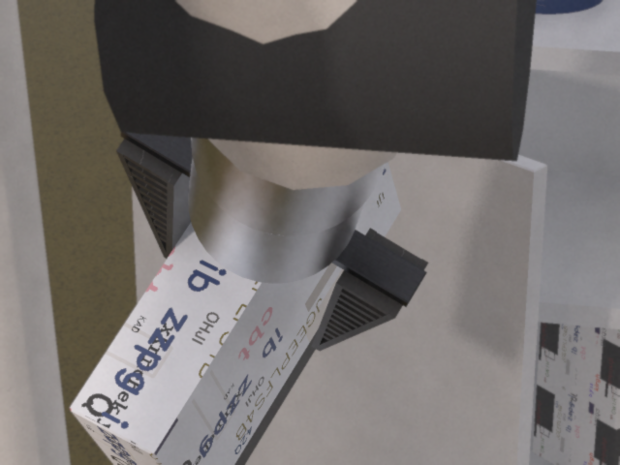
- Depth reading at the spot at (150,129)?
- 18.3 inches
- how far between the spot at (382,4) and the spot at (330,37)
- 0.5 inches
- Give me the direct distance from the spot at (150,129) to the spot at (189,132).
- 0.4 inches
